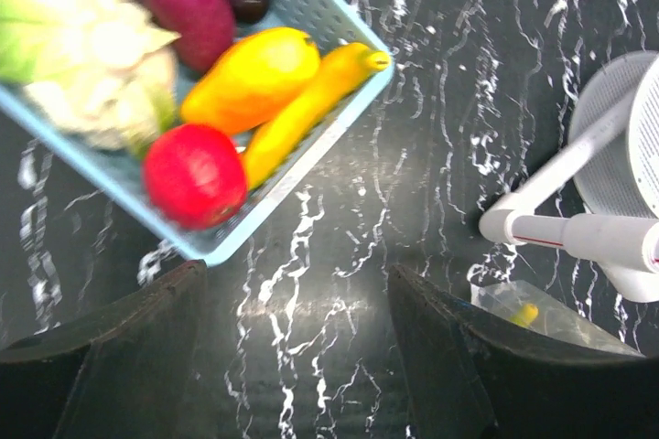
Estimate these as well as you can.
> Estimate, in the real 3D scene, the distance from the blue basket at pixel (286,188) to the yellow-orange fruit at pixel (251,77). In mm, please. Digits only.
82
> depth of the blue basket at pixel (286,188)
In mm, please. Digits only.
283
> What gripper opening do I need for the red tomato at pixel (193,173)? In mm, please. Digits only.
70
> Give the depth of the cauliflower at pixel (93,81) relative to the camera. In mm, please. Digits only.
251
